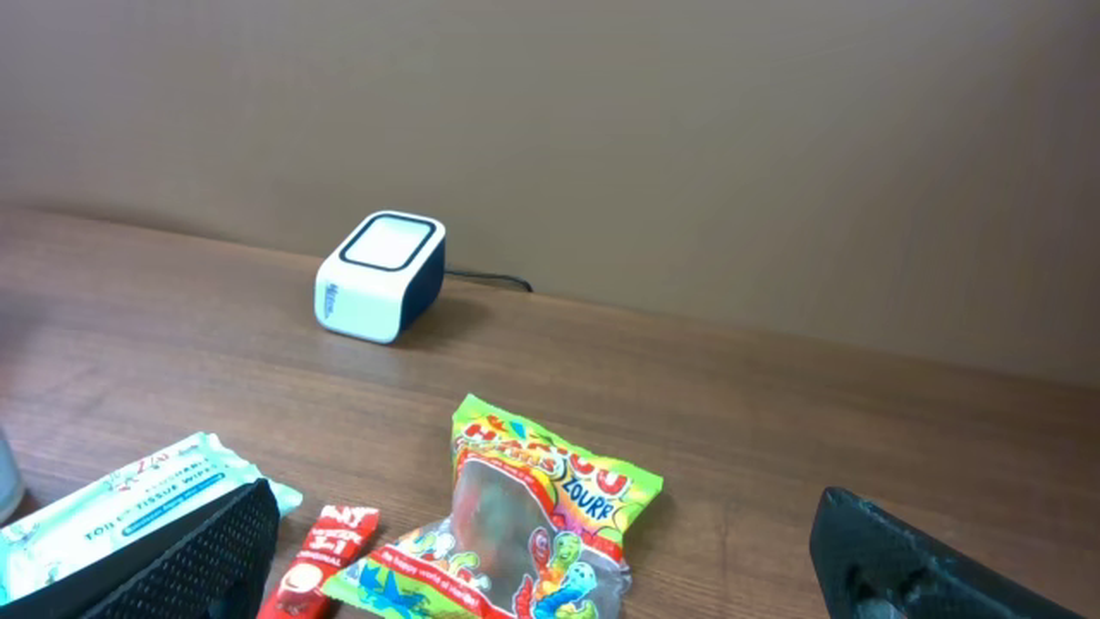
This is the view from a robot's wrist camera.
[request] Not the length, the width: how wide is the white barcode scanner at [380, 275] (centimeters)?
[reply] 9.9
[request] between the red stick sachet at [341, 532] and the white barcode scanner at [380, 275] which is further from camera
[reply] white barcode scanner
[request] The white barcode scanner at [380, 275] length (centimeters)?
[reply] 14.3
